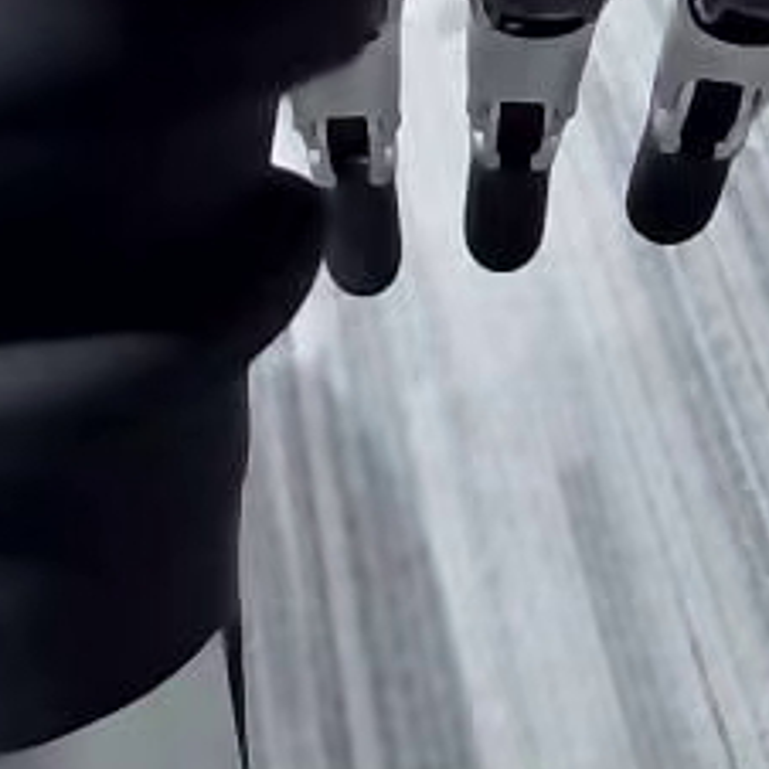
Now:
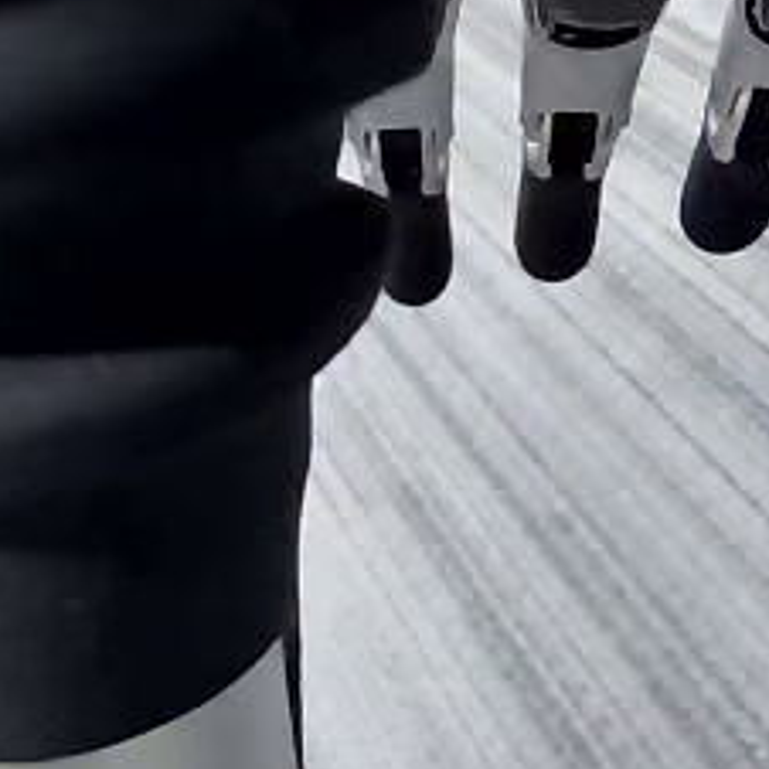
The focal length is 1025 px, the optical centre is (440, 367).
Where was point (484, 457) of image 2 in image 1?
hidden
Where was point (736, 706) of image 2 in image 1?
out of view
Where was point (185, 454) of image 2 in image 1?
on the gripper
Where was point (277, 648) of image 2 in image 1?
on the gripper
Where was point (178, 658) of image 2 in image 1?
on the gripper
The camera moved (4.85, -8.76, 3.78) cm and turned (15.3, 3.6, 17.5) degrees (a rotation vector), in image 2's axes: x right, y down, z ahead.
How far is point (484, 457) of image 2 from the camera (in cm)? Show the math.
Match in image 1: hidden, so can't triangulate
Depth by eye: about 64.4 cm
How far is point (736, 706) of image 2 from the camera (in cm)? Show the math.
Match in image 1: out of view, so can't triangulate
Depth by eye: about 50.5 cm
